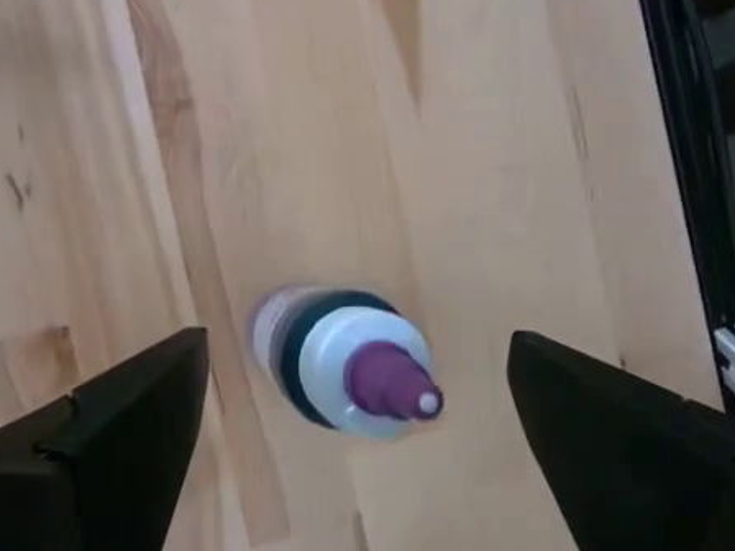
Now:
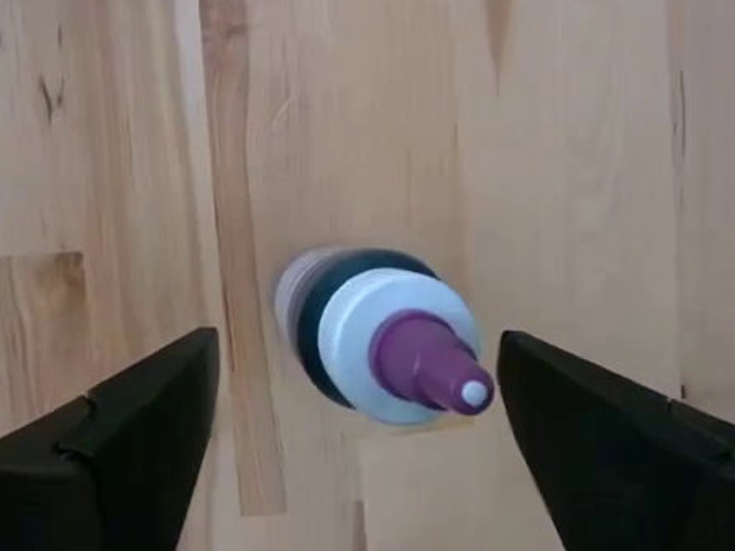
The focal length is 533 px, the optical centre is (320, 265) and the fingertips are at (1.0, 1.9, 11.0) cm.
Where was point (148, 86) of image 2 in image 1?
[109, 165]
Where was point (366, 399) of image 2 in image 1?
[346, 419]
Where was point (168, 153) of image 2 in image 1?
[135, 223]
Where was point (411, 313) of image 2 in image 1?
[374, 344]
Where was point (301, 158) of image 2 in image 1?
[256, 210]
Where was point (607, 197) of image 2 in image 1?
[532, 208]
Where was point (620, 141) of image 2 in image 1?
[534, 157]
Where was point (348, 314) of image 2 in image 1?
[323, 349]
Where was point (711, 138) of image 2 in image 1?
[607, 139]
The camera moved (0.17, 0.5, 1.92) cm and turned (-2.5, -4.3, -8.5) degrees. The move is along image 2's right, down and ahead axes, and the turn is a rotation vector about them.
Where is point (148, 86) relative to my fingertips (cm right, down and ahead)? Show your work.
In image 1: (109, 165)
Lens distortion: small
With the camera's turn undone = (109, 165) rotated by (2.5, 4.3, 8.5) degrees = (170, 117)
Shift in y = 117 - 86 = 31 px
Pixels from centre = 117 - 265 = -148 px
Depth = (focal length · move down - pixels from centre · move ahead) / shift = (533 · 0.5 - (-148) · 1.92) / 31 = (266.5 - (-284.16)) / 31 = 550.66 / 31 = 17.8 cm
Right of the camera = (x - centre x) · depth / focal length = (148 - 320) · 17.8 / 533 = -5.7 cm
Down from the camera = (y - centre y) · depth / focal length = (86 - 265) · 17.8 / 533 = -6.0 cm
From the fingertips = (right, down, depth) - fingertips = (-5.7, -6.0, 17.8) - (1.0, 1.9, 11.0) = (-6.7, -7.9, 6.8) cm
Would the fingertips close on that exact spot? no
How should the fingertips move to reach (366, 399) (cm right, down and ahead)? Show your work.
In image 1: (346, 419)
Lens distortion: small
With the camera's turn undone = (346, 419) rotated by (2.5, 4.3, 8.5) degrees = (364, 400)
Shift in x = 364 - 366 = -2 px, too small to triangulate
Estimated depth ≈ 9.2 cm
Right of the camera = (x - centre x) · depth / focal length = (366 - 320) · 9.2 / 533 = 0.8 cm
Down from the camera = (y - centre y) · depth / focal length = (399 - 265) · 9.2 / 533 = 2.3 cm
From the fingertips = (right, down, depth) - fingertips = (0.8, 2.3, 9.2) - (1.0, 1.9, 11.0) = (-0.2, 0.4, -1.8) cm
Would the fingertips close on that exact spot? yes
